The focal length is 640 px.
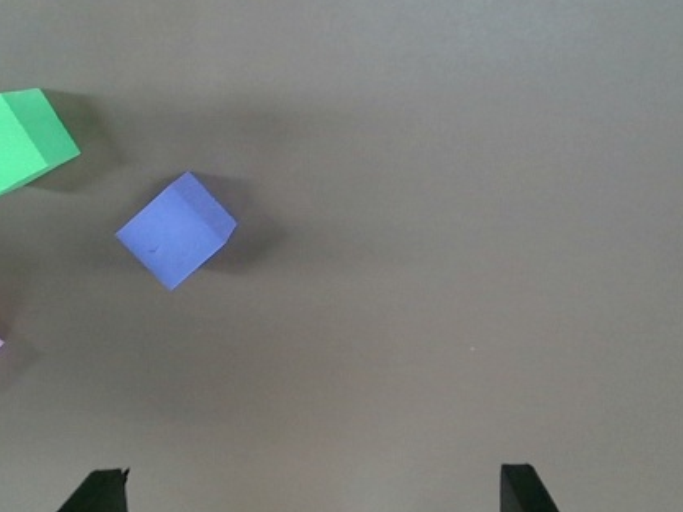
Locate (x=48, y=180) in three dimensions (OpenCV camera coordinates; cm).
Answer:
(-24.6, -6.3, 53.4)

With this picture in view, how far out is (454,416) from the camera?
0.596 meters

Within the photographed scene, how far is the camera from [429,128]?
0.511 m

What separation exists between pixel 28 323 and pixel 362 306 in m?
0.302

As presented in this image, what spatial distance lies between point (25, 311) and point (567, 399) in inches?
19.76

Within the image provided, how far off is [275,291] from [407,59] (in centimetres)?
22.5

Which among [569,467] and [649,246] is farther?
[569,467]

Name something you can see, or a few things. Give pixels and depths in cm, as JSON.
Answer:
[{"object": "green cube", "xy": [7, 143], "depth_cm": 46.2}]

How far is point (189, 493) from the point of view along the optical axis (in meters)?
0.631

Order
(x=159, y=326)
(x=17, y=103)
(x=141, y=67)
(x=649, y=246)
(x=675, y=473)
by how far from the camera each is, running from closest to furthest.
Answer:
1. (x=17, y=103)
2. (x=141, y=67)
3. (x=649, y=246)
4. (x=159, y=326)
5. (x=675, y=473)

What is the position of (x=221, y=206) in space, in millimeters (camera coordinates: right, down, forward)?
(-100, -41, 533)

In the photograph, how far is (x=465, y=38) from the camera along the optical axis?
0.488 meters

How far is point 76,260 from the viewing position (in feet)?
1.823

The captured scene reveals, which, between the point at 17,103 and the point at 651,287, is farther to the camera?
the point at 651,287

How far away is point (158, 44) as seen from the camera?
49.6 centimetres

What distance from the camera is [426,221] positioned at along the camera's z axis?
1.759 ft

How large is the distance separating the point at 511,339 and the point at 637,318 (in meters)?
0.114

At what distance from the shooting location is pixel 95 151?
20.64 inches
